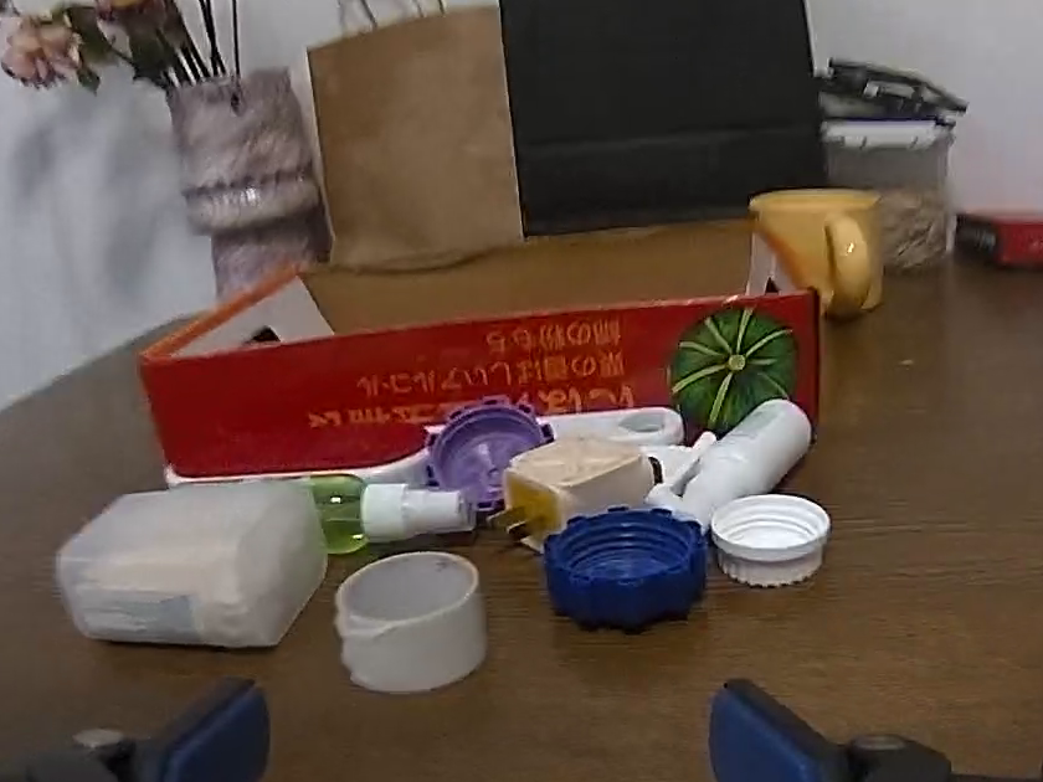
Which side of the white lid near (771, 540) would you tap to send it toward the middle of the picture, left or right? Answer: Right.
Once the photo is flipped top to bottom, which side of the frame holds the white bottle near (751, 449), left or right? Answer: Right.
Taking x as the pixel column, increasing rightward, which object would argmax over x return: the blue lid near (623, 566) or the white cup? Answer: The blue lid.
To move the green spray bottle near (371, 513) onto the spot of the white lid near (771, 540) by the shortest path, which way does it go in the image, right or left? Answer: Right.
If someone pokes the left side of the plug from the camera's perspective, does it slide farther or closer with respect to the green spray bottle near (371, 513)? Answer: Farther.
